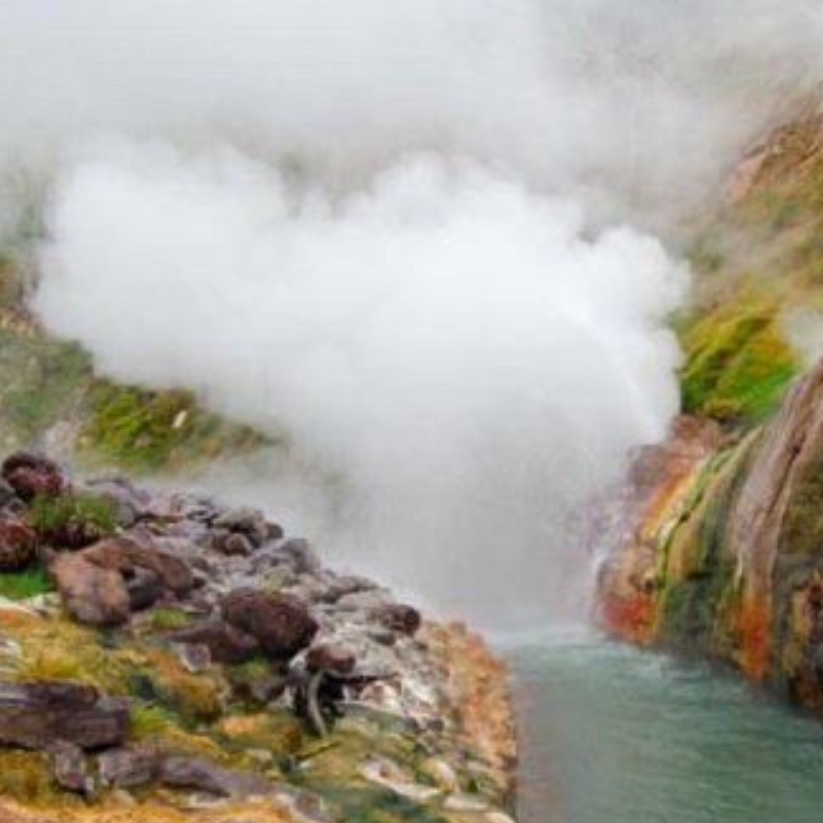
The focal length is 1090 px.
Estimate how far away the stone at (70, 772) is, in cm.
596.5
